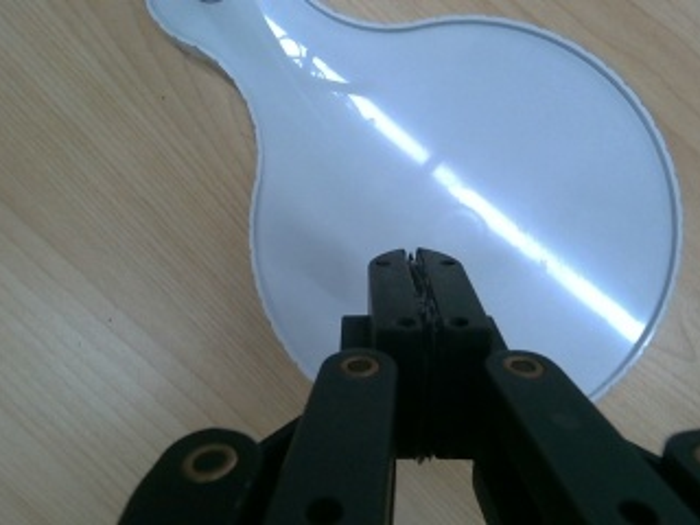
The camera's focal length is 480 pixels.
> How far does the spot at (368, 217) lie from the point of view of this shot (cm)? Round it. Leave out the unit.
19
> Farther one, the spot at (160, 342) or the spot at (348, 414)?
spot at (160, 342)
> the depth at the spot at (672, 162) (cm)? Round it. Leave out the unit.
19
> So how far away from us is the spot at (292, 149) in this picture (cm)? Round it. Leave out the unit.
19
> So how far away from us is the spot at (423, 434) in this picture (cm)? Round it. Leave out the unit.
8
